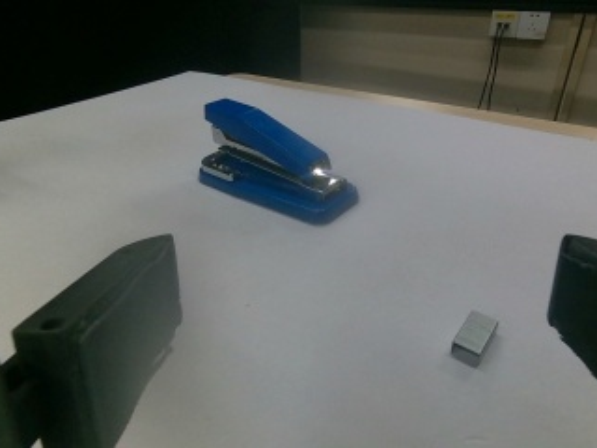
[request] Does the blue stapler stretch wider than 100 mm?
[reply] nope
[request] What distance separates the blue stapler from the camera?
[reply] about 299 mm
